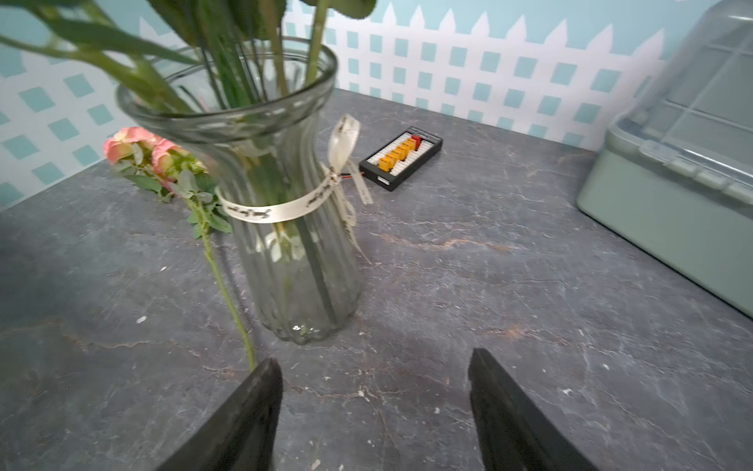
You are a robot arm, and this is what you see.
Looking at the image, is the vase situated on the gripper's left or right?

Left

gripper pushed 6 in where it points... still short of the vase?

No

